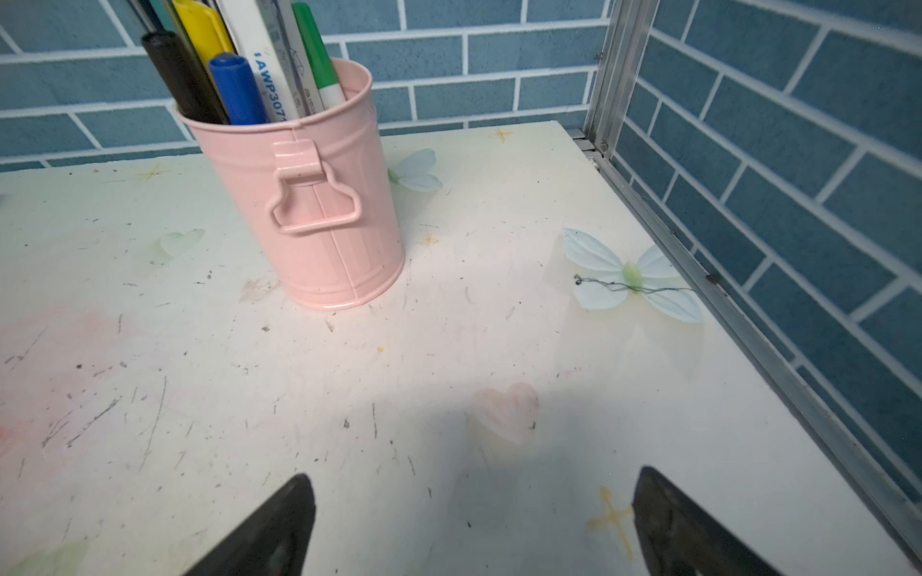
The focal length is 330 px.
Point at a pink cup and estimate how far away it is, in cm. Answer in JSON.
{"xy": [302, 173], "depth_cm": 15.2}
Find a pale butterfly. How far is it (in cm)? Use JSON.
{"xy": [648, 274], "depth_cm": 25.1}
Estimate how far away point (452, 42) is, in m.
0.351
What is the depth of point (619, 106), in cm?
40.7
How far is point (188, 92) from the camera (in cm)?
14.2
